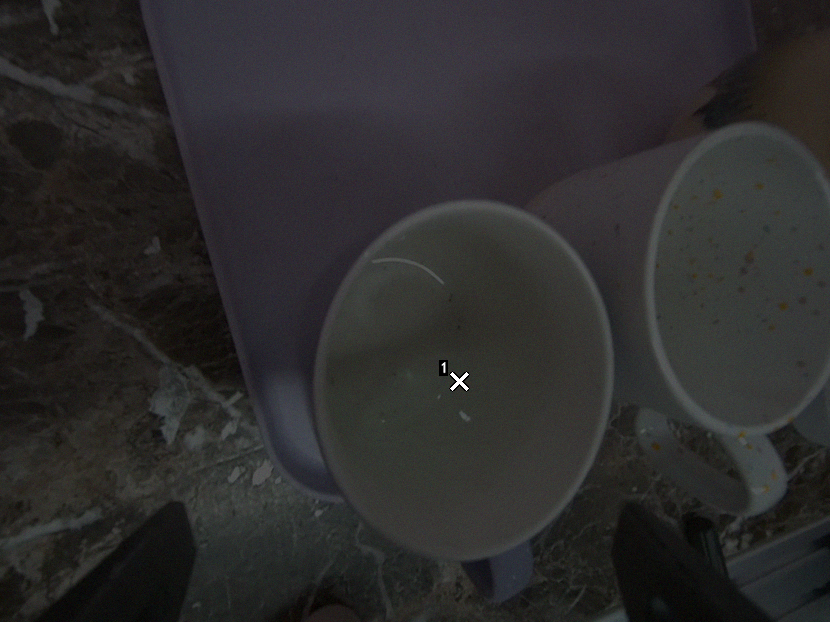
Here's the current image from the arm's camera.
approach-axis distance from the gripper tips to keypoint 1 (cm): 8.5
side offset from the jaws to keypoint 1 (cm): right 2.7
